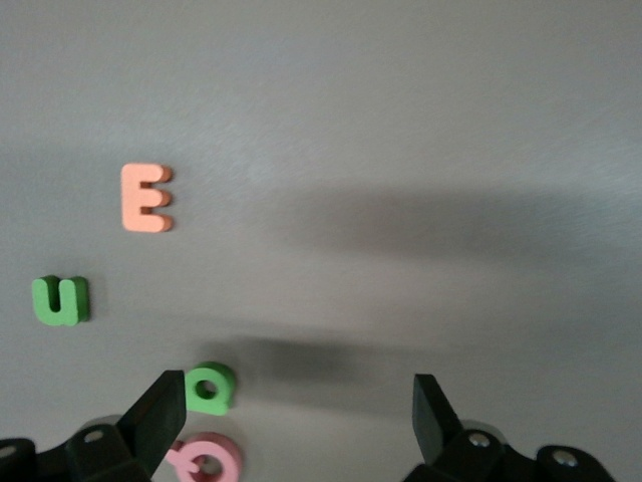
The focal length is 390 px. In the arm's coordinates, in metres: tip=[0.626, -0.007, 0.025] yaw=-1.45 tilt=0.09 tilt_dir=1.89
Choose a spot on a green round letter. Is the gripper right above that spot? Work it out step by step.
Green round letter: pixel (210, 388)
Where the gripper would land: (308, 364)
Offset right in the image: about -0.051 m
Offset up in the image: about -0.014 m
Image right, in the arm's axes = (cos(yaw), sin(yaw)) = (cos(-1.45), sin(-1.45)) = (0.121, -0.993)
Image up, in the arm's axes = (-sin(yaw), cos(yaw)) = (0.993, 0.121)
Move = offset right * image right + offset up * image up = -0.051 * (0.121, -0.993) + (-0.014) * (0.993, 0.121) = (-0.020, 0.049) m
Target = tip + move = (0.626, -0.007) + (-0.020, 0.049) = (0.606, 0.042) m
Distance to move = sqrt((-0.020)^2 + 0.049^2) = 0.053 m
Lined up (within 0.02 m)? 0.053 >= 0.02, so no
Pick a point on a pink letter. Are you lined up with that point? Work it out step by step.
Pink letter: pixel (207, 460)
Where the gripper would land: (308, 364)
Offset right in the image: about -0.056 m
Offset up in the image: about -0.056 m
Image right, in the arm's axes = (cos(yaw), sin(yaw)) = (cos(-1.45), sin(-1.45)) = (0.121, -0.993)
Image up, in the arm's axes = (-sin(yaw), cos(yaw)) = (0.993, 0.121)
Move = offset right * image right + offset up * image up = -0.056 * (0.121, -0.993) + (-0.056) * (0.993, 0.121) = (-0.062, 0.049) m
Target = tip + move = (0.626, -0.007) + (-0.062, 0.049) = (0.564, 0.042) m
Distance to move = sqrt((-0.062)^2 + 0.049^2) = 0.079 m
Lined up (within 0.02 m)? 0.079 >= 0.02, so no
